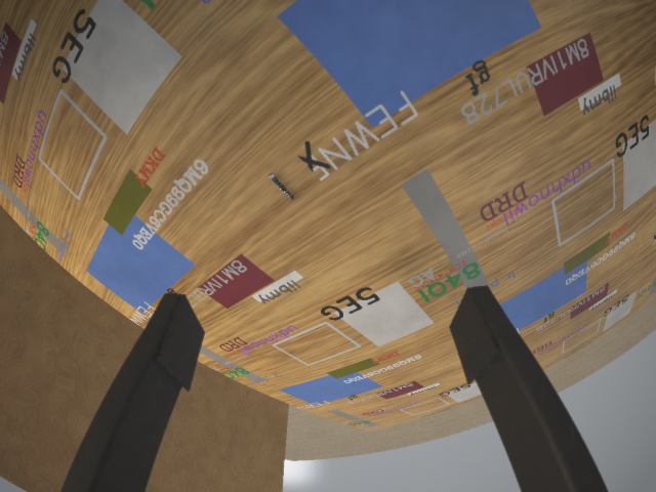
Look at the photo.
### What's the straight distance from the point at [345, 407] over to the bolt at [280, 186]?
Best guess: 381 millimeters.

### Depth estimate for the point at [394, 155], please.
Looks like 154 millimeters.

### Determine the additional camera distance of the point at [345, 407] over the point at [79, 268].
186 millimeters behind.

